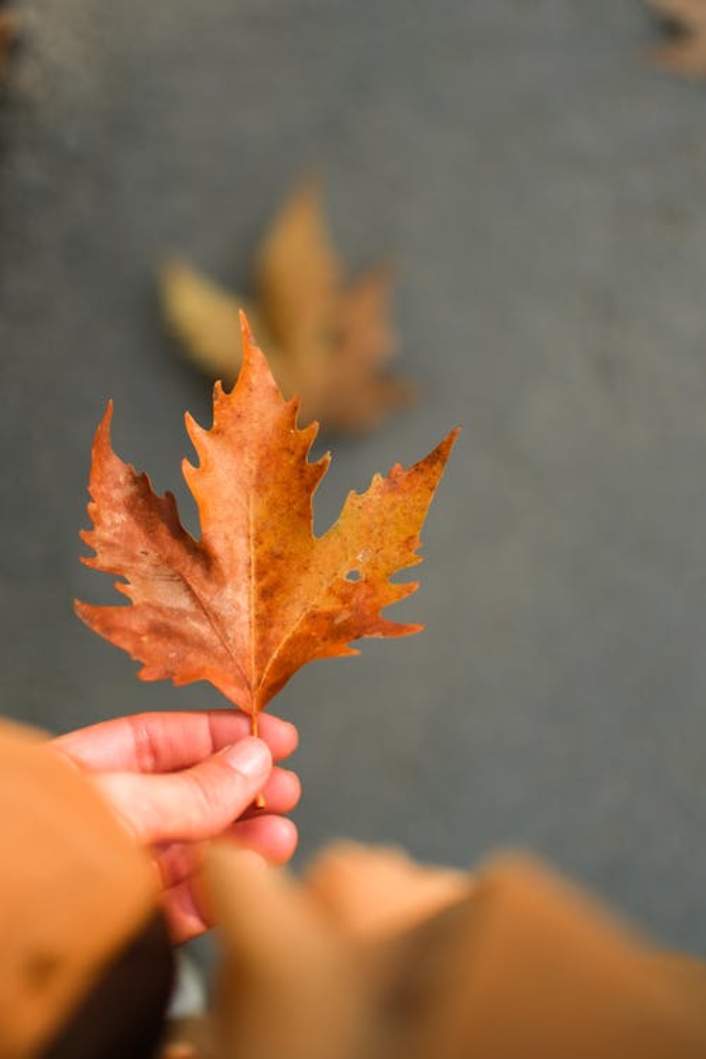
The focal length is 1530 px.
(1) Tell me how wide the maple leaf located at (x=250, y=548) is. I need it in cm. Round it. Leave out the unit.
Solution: 10
